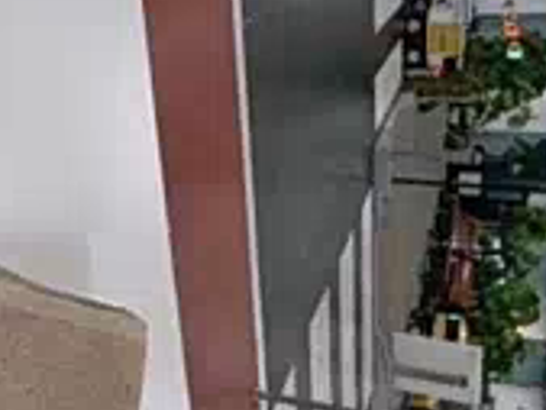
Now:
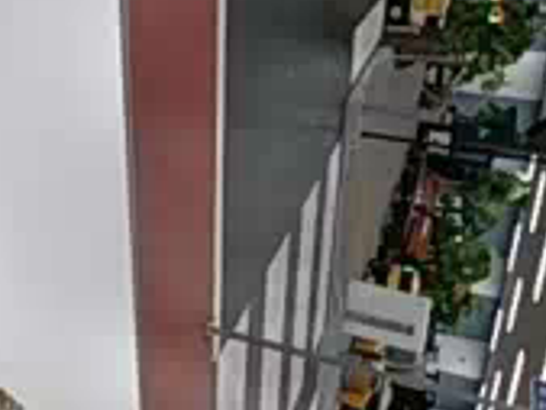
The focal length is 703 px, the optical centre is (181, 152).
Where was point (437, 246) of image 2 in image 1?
[481, 291]
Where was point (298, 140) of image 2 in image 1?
[326, 190]
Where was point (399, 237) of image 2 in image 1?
[439, 284]
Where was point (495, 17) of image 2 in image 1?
[514, 52]
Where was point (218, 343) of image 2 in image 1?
[266, 409]
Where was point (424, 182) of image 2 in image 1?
[460, 225]
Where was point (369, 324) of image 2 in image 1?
[420, 378]
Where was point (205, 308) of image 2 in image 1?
[250, 372]
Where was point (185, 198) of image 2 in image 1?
[219, 259]
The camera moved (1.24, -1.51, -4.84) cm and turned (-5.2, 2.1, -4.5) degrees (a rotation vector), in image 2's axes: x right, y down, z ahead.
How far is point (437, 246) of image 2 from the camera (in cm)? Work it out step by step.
Same point in image 1: (481, 291)
Lens distortion: small
Without the rotation = (481, 291) rotated by (5.2, -2.1, 4.5) degrees = (438, 246)
Shift in x = 438 − 437 = 1 px, too small to triangulate
Estimated depth ≈ 1090.0 cm
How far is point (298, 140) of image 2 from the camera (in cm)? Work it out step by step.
Same point in image 1: (326, 190)
Lens distortion: small
Without the rotation = (326, 190) rotated by (5.2, -2.1, 4.5) degrees = (298, 136)
Shift in y = 136 − 140 = -4 px, too small to triangulate
Estimated depth ≈ 504.4 cm
